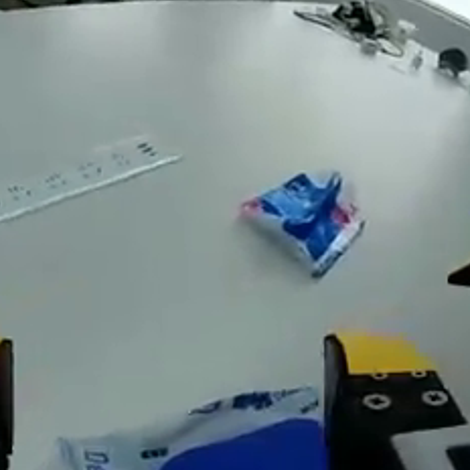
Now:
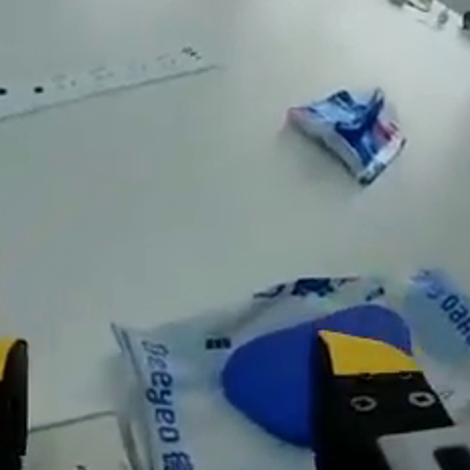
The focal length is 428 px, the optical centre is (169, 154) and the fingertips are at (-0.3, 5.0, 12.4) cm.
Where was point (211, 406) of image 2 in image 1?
out of view
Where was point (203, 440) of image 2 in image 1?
out of view
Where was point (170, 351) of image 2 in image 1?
[110, 458]
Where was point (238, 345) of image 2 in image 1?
[173, 454]
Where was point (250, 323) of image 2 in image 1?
[186, 435]
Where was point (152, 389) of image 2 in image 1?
out of view
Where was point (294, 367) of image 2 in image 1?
out of view
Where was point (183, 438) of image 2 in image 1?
out of view
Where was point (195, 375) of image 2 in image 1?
out of view
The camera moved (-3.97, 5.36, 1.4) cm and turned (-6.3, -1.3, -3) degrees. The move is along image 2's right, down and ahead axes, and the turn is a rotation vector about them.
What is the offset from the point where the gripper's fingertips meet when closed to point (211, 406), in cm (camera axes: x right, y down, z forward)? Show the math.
Match in image 1: out of view, so can't triangulate
Estimated depth ≈ 18.5 cm
Right of the camera ≈ 2.1 cm
Down from the camera ≈ 12.5 cm
From the fingertips = (right, down, depth) - fingertips = (2.1, 12.5, 18.5) - (-0.3, 5.0, 12.4) = (2.4, 7.5, 6.1) cm
If I closed now, would that point be between the fingertips? no
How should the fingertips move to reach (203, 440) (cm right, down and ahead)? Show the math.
Match in image 1: out of view, so can't triangulate
Estimated depth ≈ 16.7 cm
Right of the camera ≈ 1.6 cm
Down from the camera ≈ 13.4 cm
From the fingertips = (right, down, depth) - fingertips = (1.6, 13.4, 16.7) - (-0.3, 5.0, 12.4) = (1.9, 8.4, 4.3) cm
If I closed now, would that point be between the fingertips? no
